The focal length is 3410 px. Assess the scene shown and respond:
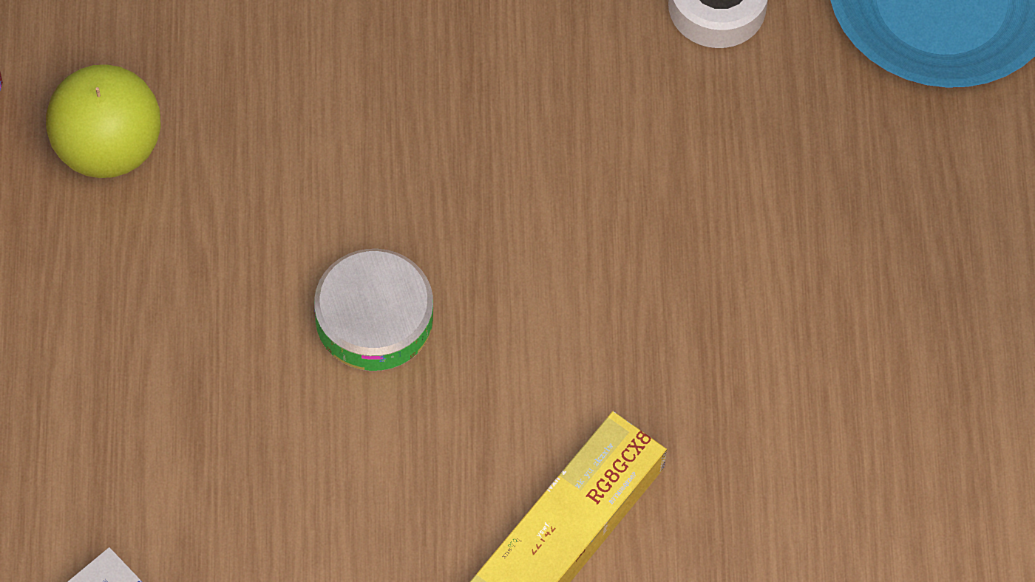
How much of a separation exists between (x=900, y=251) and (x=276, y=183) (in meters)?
0.462

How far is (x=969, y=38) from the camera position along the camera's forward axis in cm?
257.3

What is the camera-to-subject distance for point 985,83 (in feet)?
8.402

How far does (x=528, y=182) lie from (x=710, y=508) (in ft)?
0.948

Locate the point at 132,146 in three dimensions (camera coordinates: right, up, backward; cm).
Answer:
(-27.8, 10.4, -246.0)

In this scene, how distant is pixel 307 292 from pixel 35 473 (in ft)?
0.778

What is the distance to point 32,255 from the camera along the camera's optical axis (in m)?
2.481

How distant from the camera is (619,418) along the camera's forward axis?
2395mm

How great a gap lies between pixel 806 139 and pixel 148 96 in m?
0.488

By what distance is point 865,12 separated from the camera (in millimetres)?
2575

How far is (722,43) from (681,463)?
34.0 centimetres

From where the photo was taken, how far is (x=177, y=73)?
2.550 m

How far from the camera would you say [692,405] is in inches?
96.08

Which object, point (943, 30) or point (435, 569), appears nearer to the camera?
point (435, 569)

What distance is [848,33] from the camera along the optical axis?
2552 mm

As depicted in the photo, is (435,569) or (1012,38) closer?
(435,569)

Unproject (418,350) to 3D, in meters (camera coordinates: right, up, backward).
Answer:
(-0.071, -0.043, -2.446)

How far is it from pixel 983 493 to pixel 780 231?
0.815ft

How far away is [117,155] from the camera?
96.77 inches

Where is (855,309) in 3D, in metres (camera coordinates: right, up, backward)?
(0.246, -0.014, -2.477)
